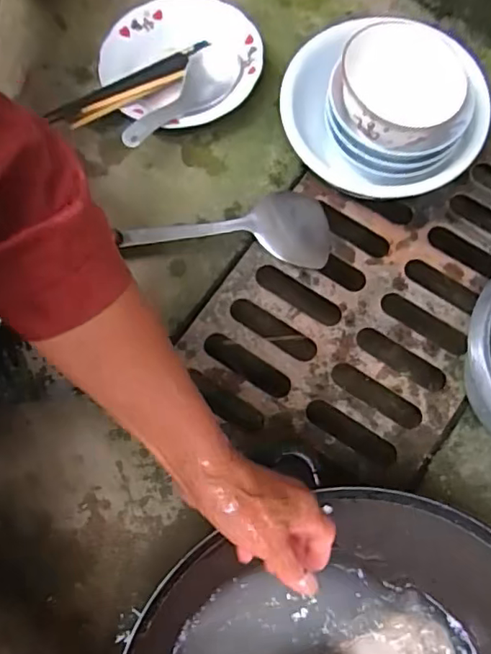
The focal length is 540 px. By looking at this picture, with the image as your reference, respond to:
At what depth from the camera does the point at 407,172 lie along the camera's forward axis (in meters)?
0.628

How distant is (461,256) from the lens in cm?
66.1

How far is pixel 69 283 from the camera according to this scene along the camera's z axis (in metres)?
0.305

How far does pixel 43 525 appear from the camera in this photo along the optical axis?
53.0 centimetres

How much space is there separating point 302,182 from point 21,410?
411mm

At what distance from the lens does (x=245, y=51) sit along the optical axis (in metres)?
0.746

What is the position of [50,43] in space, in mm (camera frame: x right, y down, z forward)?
(-252, -337, 806)

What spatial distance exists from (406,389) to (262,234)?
233mm

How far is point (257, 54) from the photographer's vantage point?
2.444ft

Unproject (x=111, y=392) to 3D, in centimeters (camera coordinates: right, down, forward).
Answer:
(-8.2, 4.5, 32.9)

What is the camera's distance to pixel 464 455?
1.873 ft

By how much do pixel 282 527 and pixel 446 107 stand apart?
0.489 metres

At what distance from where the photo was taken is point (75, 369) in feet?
1.081

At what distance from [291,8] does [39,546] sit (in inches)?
28.45

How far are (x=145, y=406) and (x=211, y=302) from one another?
319 millimetres

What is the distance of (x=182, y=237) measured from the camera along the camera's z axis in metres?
0.658

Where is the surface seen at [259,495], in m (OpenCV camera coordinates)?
(0.008, 0.113, 0.334)

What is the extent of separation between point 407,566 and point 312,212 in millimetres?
424
